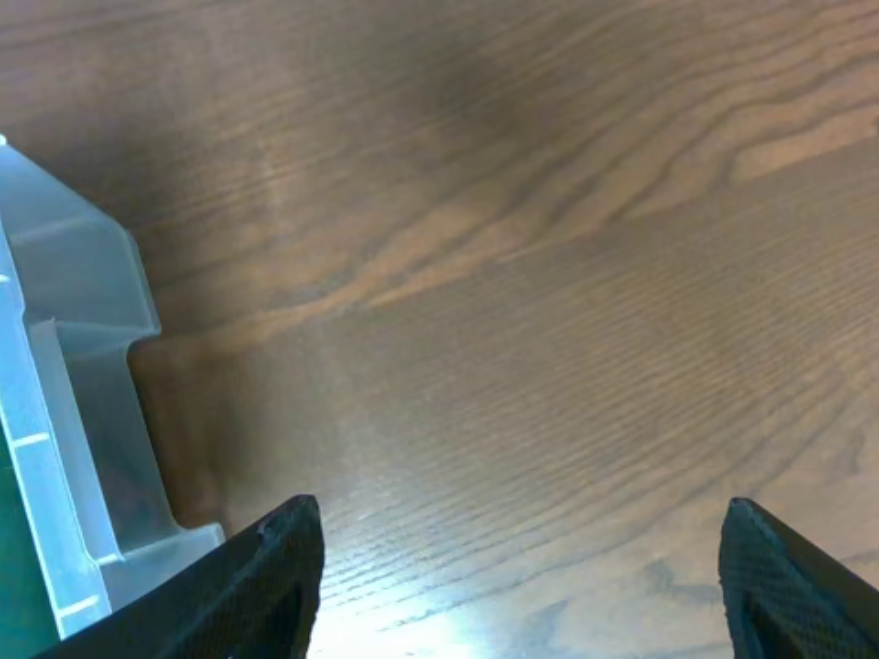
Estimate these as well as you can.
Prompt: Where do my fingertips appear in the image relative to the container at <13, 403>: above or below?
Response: Below

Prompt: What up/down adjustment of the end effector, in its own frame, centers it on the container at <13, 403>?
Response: 2.5 cm down

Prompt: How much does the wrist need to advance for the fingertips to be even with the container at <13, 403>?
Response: 8.1 cm

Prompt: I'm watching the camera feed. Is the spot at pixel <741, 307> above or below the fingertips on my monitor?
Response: Above

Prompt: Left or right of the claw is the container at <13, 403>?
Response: Left

